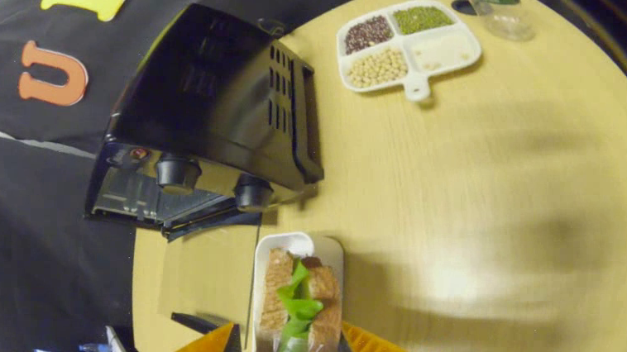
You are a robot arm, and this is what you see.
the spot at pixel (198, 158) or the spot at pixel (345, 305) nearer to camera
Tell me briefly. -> The spot at pixel (198, 158) is closer to the camera.
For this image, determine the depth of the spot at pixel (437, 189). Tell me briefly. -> It's about 18.9 centimeters away.
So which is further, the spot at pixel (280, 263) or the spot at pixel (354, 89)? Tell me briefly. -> The spot at pixel (354, 89).
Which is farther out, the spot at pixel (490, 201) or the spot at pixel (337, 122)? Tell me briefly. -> The spot at pixel (337, 122) is further.
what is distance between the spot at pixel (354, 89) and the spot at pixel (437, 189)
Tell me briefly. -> ~14.1 centimeters
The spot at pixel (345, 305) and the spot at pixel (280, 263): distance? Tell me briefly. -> I get 10.5 centimeters.
